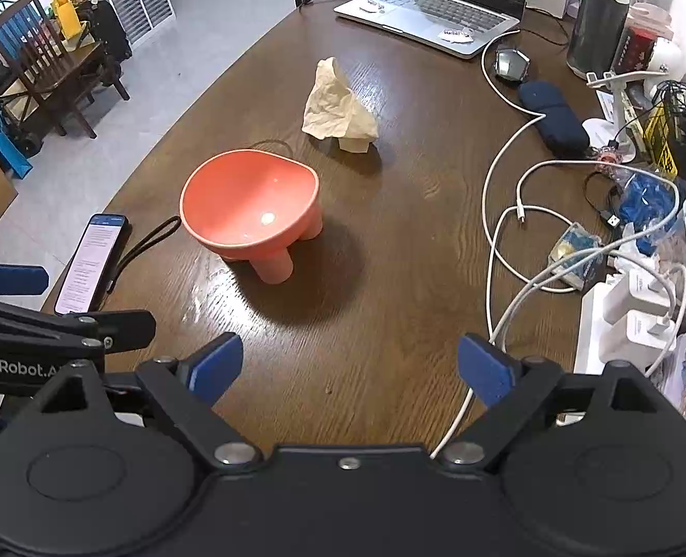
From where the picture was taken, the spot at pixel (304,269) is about 15.8 in away.
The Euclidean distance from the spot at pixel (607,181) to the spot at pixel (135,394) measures 20.8 in.
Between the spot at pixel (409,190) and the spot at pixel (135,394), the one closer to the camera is the spot at pixel (135,394).
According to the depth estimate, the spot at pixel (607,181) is 16.1 in from the camera.
